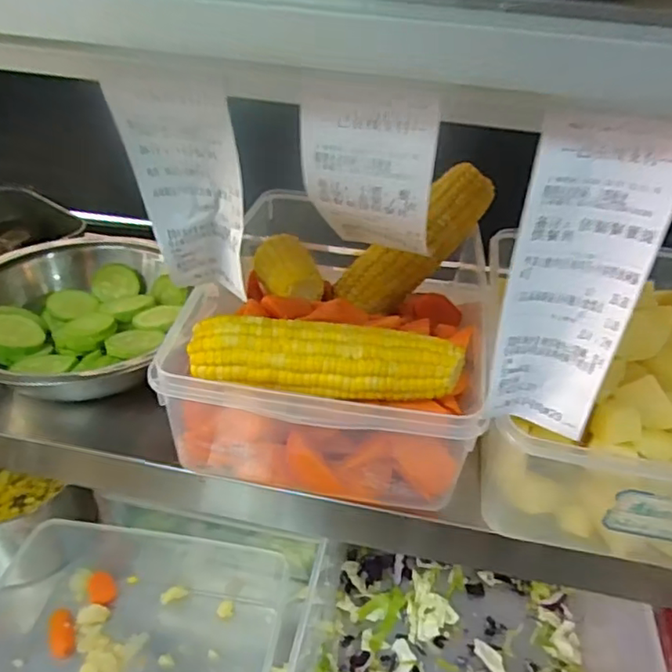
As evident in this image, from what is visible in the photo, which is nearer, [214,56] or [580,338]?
[214,56]

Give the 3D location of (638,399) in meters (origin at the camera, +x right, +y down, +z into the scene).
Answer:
(0.197, 0.041, 0.394)

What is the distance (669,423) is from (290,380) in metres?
0.24

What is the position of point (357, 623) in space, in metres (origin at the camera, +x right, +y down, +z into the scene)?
(0.022, 0.295, 0.622)

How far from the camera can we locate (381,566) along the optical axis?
669 mm

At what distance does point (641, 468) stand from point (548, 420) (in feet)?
0.37

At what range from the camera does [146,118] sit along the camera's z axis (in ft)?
0.87

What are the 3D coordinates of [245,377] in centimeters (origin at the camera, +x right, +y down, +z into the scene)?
(-5.6, 2.5, 37.5)

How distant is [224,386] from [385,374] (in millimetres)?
97

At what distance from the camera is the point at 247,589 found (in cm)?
65.7

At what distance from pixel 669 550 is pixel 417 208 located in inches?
9.99

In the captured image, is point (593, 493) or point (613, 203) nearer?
point (613, 203)

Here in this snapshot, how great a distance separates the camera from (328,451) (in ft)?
1.26

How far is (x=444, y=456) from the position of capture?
36.9 cm

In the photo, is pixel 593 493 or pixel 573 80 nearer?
pixel 573 80

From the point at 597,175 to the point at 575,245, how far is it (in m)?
0.03

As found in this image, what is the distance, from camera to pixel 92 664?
0.58m

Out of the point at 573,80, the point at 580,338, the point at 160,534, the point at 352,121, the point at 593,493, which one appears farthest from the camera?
the point at 160,534

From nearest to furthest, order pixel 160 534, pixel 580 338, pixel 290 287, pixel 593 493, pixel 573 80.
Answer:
pixel 573 80
pixel 580 338
pixel 593 493
pixel 290 287
pixel 160 534

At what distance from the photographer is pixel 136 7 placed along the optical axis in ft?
0.73

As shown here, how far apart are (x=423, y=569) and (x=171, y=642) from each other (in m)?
0.27

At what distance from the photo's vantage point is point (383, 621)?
0.62 m

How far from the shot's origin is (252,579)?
669mm
